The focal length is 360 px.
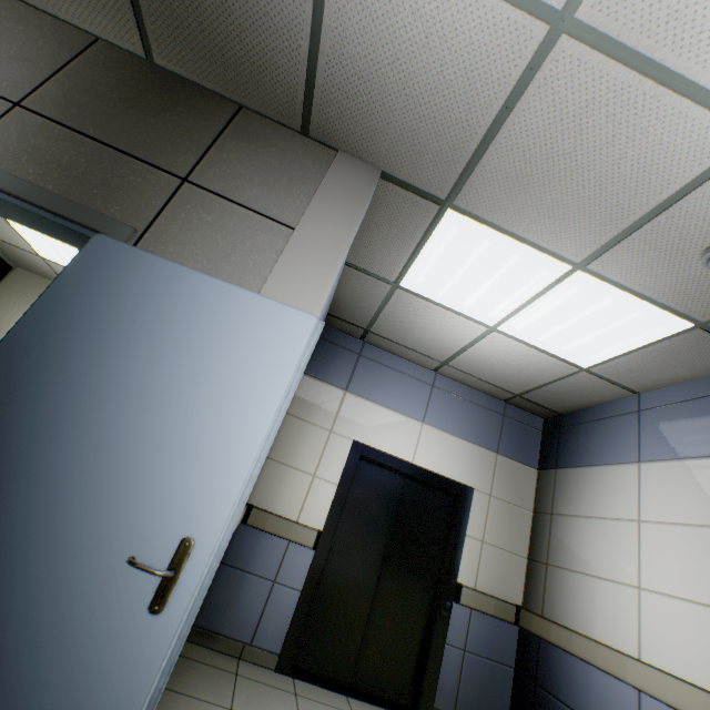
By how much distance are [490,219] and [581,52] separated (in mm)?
914

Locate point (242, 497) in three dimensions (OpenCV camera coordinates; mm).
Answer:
(-424, 537, 1337)

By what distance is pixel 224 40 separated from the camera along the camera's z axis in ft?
6.24

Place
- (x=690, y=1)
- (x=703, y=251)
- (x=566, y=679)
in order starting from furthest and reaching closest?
(x=566, y=679) > (x=703, y=251) > (x=690, y=1)

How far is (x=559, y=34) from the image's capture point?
1.47m

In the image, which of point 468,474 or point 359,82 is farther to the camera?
point 468,474

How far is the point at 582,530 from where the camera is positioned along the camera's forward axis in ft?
11.2

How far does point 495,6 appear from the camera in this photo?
1446 millimetres

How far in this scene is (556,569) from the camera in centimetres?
353

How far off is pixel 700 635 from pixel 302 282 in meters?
3.38

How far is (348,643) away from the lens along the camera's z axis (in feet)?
11.1

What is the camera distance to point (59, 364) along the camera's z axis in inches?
53.7

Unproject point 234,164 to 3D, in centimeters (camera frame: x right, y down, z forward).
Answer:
(-70, -110, 205)

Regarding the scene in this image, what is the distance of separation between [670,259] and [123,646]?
3172 mm

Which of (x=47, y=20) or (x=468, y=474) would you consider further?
(x=468, y=474)

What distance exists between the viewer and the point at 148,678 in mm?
1060

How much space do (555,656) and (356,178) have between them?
14.1 ft

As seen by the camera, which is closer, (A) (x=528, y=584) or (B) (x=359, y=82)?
(B) (x=359, y=82)

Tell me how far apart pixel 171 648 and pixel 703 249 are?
123 inches

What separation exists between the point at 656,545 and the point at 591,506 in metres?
0.67

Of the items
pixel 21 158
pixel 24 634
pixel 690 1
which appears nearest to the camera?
pixel 24 634

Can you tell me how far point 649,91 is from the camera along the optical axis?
4.98ft

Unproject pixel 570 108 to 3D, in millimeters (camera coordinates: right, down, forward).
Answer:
(1008, -1153, 1658)
